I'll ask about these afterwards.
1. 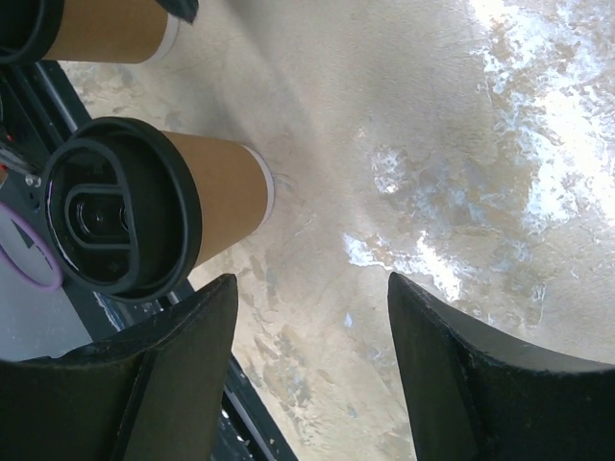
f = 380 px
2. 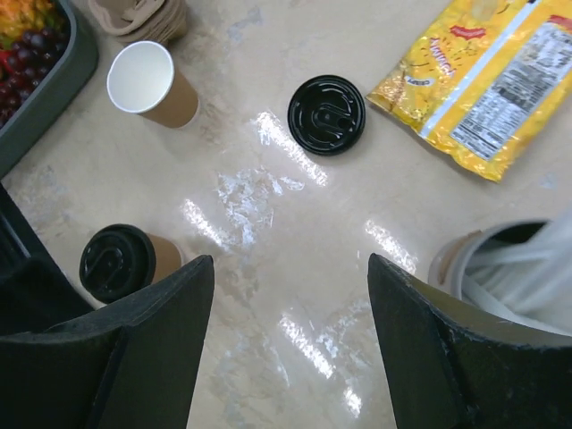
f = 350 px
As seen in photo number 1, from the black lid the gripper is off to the right.
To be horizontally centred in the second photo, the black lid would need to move right.
